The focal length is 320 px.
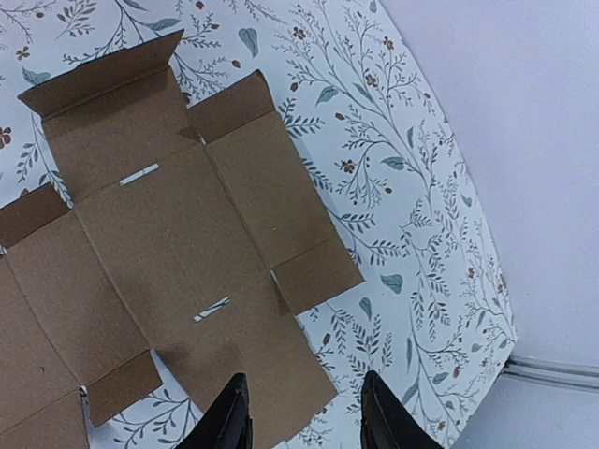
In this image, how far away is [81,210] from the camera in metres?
0.17

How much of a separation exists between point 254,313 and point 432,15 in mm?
373

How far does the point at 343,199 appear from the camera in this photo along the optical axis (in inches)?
10.76

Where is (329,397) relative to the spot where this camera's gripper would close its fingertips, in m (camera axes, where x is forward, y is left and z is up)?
(0.155, -0.024, -0.098)

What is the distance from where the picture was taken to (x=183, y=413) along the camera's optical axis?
191 millimetres

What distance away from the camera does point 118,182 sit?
0.19m

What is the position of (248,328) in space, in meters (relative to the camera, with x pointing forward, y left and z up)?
(0.222, 0.038, -0.077)

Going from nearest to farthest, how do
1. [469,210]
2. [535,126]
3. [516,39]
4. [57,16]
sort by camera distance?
[57,16], [516,39], [535,126], [469,210]

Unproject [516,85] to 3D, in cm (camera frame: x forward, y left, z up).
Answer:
(27.3, -23.6, 15.0)

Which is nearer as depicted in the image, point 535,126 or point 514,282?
point 535,126

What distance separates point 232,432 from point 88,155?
194mm

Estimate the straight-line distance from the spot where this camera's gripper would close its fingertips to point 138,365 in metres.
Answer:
0.14

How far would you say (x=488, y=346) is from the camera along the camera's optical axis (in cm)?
37.5

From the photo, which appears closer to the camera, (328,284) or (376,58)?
(328,284)

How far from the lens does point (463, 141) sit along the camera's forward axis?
0.36 m

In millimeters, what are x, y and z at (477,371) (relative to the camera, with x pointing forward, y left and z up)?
(361, -243, -206)

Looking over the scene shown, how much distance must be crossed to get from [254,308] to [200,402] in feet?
0.27

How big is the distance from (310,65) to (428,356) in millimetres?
324

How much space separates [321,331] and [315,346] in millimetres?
13

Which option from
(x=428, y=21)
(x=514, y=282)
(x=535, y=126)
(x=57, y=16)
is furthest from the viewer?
(x=514, y=282)

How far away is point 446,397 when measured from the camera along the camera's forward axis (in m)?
0.33

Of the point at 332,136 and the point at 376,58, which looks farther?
the point at 376,58

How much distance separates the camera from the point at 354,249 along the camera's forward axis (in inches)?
10.77

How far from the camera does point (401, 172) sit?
1.022ft

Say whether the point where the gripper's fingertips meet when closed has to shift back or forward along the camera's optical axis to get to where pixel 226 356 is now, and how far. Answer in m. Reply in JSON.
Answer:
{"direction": "forward", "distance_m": 0.119}

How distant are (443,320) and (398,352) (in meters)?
0.08

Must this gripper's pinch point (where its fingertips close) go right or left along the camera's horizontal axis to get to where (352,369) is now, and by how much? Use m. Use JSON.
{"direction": "right", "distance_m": 0.044}
